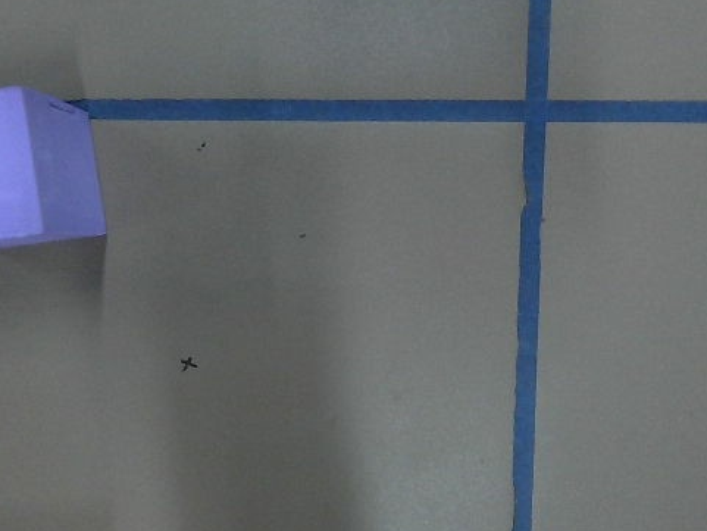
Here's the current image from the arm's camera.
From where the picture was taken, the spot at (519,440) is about 32.8 cm away.
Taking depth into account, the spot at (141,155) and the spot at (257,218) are 6.4 cm apart.
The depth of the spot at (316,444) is 33.4 cm.
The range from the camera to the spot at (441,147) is 32.3 cm.
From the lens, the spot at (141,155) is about 33.3 cm away.
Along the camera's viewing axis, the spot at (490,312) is 32.6 cm out.
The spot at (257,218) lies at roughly 33.1 cm from the camera.
